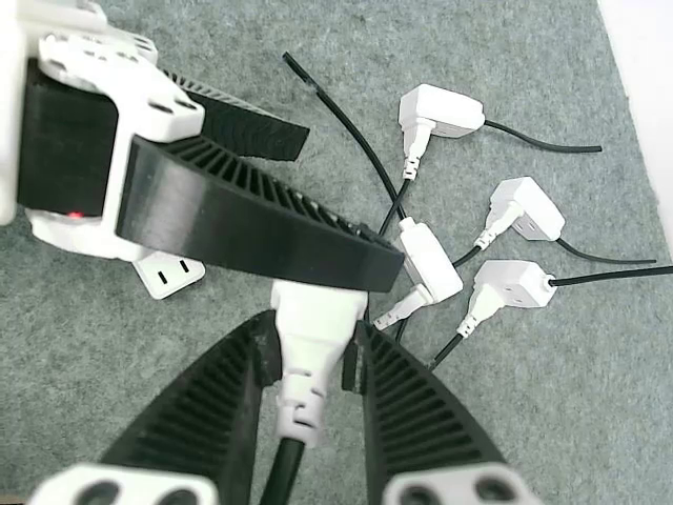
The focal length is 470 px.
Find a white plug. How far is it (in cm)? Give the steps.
Pixel: (312, 321)
Endpoints: (299, 441), (320, 288)
Size in the image = sqrt((320 - 299)^2 + (441 - 288)^2) = 154 px
Actual size ≈ 3.8 cm
Distance = focal length * actual size / size in the image = 470 * 3.8 / 154 = 11.6 cm
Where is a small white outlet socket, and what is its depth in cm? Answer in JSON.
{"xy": [168, 276], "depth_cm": 24.6}
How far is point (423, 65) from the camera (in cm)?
33.4
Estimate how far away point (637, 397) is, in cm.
40.1
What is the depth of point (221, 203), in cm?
9.9
